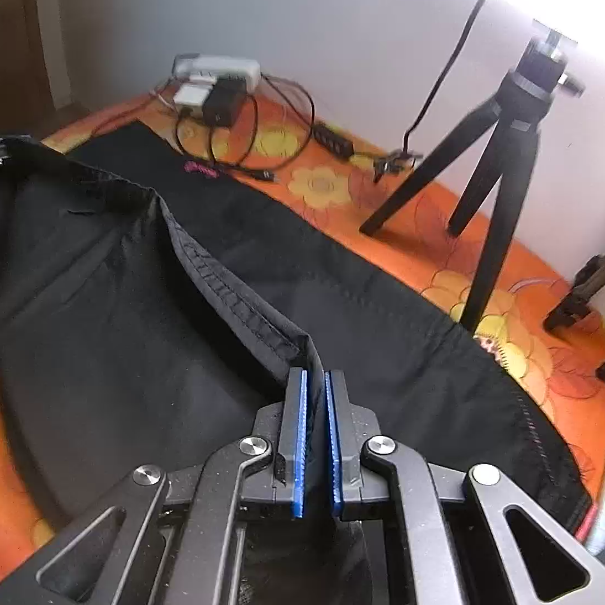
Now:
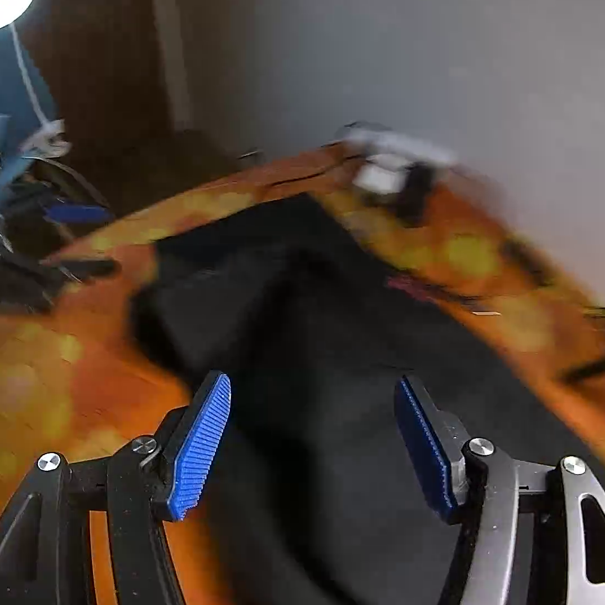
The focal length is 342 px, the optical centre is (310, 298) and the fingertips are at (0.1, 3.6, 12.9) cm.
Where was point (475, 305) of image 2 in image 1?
[273, 175]
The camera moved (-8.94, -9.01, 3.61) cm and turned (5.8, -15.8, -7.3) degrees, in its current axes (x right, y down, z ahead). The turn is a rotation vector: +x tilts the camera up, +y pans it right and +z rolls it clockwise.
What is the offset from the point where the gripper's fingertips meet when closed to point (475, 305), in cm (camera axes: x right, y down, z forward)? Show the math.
Same point in image 1: (273, 175)
Lens distortion: too large to triangulate
Depth by eye ≈ 28.4 cm
Right of the camera ≈ 14.9 cm
Down from the camera ≈ 0.7 cm
Offset = (right, down, depth) - fingertips = (14.9, 0.7, 28.4) - (0.1, 3.6, 12.9) = (14.8, -2.9, 15.5) cm
Between the fingers? no
